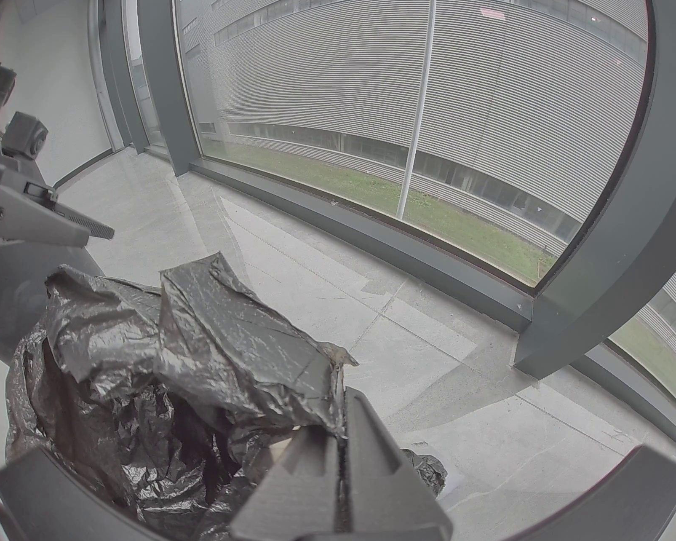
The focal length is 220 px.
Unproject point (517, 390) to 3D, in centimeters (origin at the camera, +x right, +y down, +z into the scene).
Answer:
(31.8, 20.9, 28.2)

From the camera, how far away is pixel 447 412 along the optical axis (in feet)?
0.90

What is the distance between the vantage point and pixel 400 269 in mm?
475

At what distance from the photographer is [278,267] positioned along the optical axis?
475 millimetres

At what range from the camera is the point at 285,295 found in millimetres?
422

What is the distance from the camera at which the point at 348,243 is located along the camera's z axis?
52.7cm

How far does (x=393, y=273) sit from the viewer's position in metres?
0.47

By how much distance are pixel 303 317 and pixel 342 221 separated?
0.25m

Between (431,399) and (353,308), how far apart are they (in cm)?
20.8

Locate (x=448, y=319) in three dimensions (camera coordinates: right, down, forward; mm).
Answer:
(216, 94, 390)

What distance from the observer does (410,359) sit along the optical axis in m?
0.34

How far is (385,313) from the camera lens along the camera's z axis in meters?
0.40

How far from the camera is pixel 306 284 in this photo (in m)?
0.44

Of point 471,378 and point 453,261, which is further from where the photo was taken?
point 453,261

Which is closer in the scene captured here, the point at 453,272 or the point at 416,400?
the point at 416,400

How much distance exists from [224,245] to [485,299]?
24.27 inches

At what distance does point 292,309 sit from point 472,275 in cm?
36.7

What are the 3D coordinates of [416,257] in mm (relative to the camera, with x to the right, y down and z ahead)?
(162, -28, 436)

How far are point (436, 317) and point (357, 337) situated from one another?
162mm
